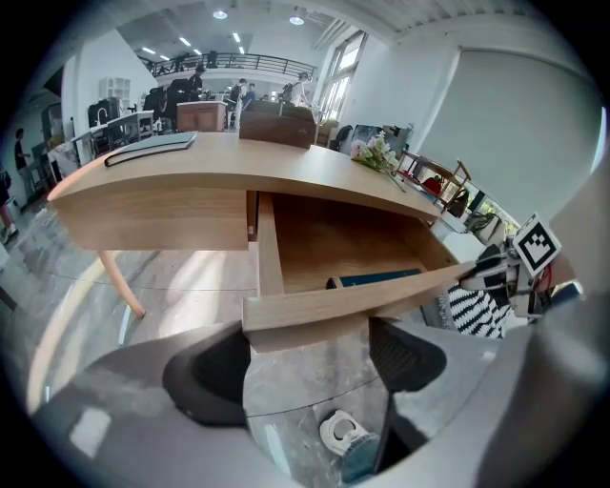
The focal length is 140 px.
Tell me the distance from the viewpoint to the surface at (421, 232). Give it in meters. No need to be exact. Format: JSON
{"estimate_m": 0.27}
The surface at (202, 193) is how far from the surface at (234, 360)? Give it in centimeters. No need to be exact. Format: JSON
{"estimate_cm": 17}
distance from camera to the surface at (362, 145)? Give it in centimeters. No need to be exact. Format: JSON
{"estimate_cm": 40}
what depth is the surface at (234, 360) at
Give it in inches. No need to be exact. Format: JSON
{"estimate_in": 3}
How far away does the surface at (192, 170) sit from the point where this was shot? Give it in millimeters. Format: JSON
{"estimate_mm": 100}
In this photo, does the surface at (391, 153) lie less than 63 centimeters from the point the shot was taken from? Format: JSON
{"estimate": true}
